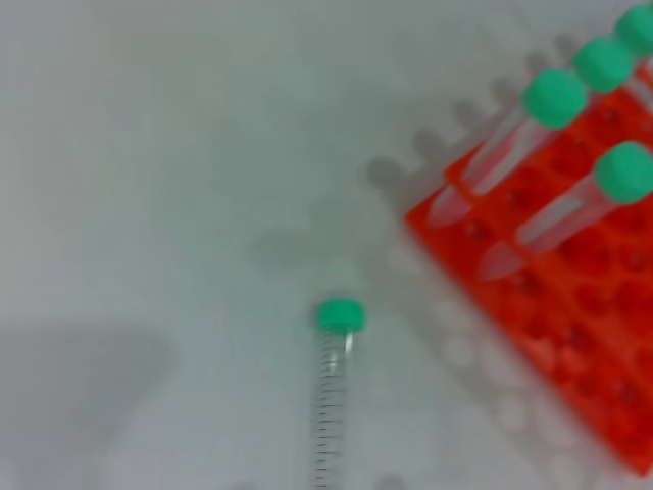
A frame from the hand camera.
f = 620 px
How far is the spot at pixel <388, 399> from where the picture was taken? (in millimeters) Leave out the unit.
298
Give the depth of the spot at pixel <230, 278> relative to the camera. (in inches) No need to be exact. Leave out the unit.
12
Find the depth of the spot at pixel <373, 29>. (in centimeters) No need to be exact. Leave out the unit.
39
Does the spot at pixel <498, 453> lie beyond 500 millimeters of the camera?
No
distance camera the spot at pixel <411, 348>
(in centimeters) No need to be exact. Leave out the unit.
31
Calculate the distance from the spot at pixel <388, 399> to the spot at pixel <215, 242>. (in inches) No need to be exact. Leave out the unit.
4
